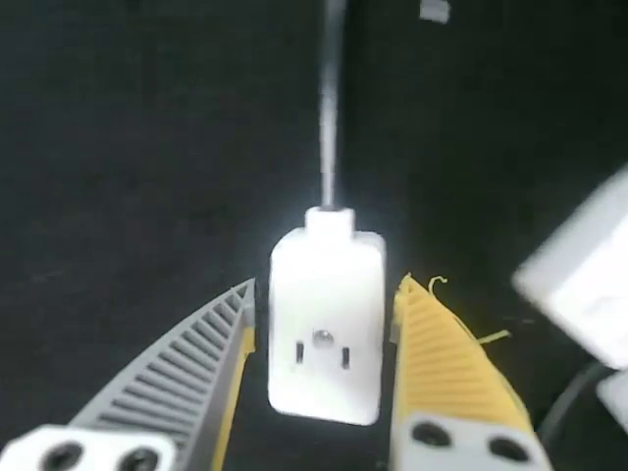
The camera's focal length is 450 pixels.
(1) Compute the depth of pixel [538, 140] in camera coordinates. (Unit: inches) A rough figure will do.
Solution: 4
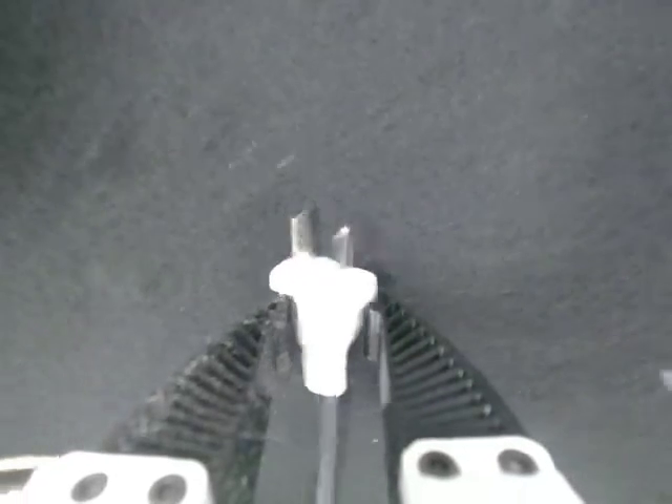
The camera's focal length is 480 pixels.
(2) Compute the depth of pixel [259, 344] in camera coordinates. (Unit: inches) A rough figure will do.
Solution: 4
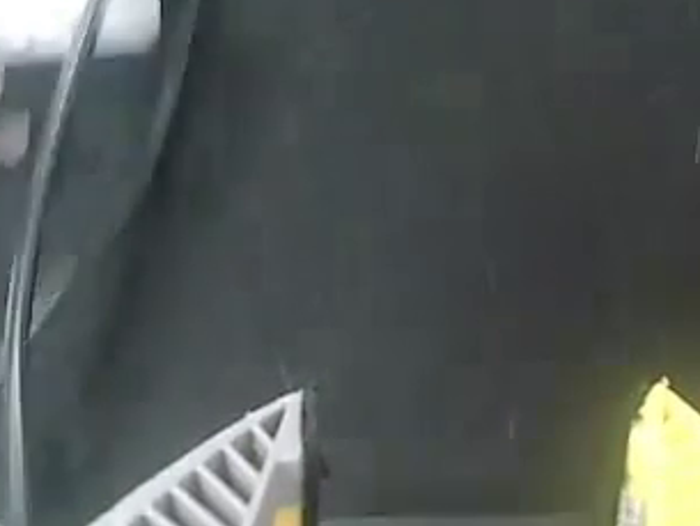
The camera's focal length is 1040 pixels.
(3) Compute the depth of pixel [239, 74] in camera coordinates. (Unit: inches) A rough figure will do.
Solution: 8
